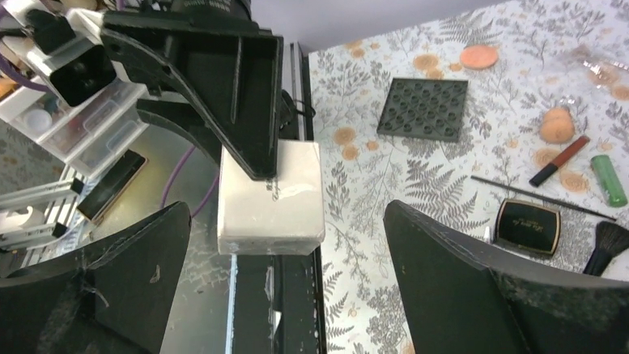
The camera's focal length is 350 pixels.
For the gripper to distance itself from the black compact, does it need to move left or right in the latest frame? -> Left
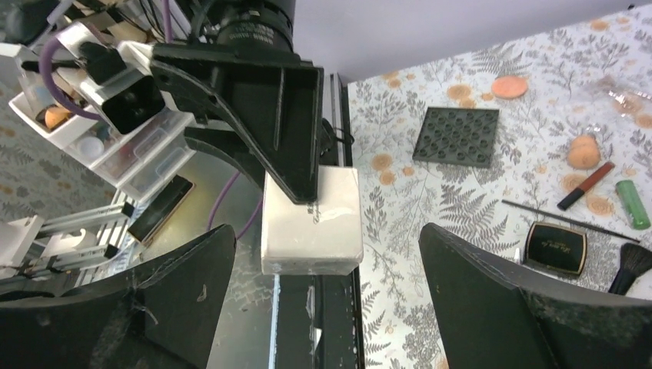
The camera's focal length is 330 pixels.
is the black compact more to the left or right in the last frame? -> Right
